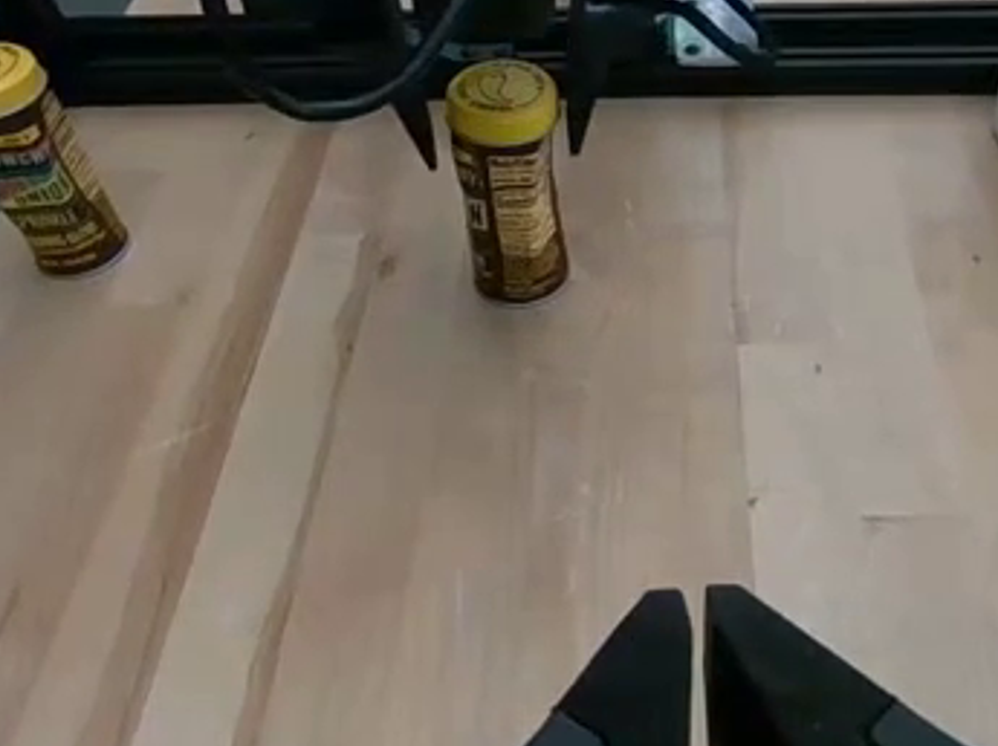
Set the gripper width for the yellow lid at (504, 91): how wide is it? About 47 millimetres.
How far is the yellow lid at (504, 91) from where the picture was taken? I'd say 398 millimetres.
